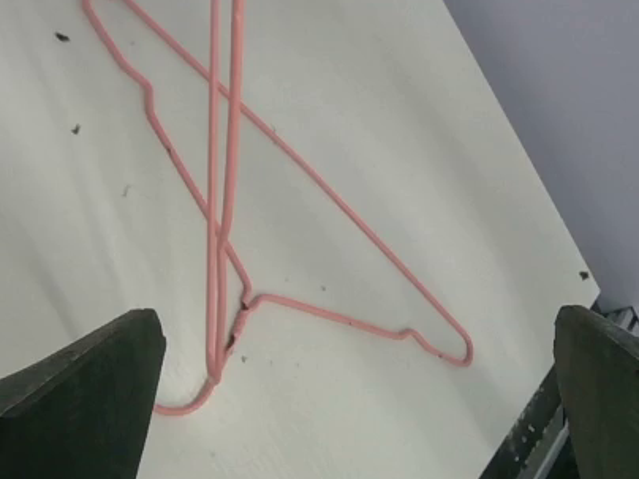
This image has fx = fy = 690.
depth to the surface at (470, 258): 62.2 centimeters.
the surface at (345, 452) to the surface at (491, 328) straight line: 21.9 centimeters.
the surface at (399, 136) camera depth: 61.5 centimeters.
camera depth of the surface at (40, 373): 10.7 centimeters.
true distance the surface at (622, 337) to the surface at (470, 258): 51.5 centimeters.
